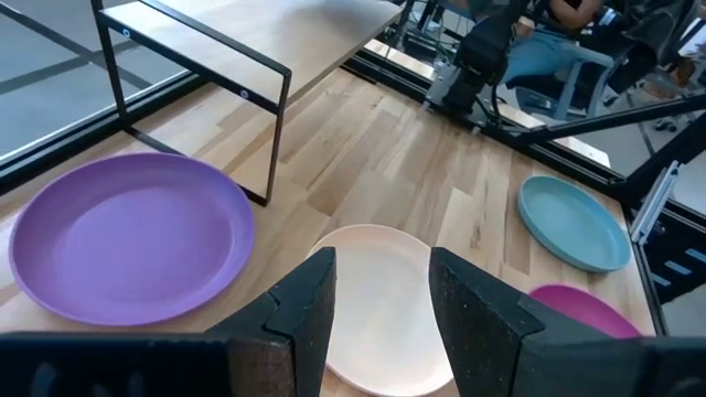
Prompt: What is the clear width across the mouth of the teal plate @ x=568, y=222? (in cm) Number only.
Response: 17.8

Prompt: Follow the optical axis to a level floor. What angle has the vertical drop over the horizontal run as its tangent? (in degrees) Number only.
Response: 44

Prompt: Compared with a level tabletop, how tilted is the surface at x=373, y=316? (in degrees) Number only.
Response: 1

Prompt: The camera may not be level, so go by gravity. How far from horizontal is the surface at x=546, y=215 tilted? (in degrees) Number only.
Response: 1

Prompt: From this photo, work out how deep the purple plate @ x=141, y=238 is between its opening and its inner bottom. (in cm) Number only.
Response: 2.4

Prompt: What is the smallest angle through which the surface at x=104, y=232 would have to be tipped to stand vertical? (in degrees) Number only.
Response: 88

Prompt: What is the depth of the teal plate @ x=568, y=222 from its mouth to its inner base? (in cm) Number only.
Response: 1.6

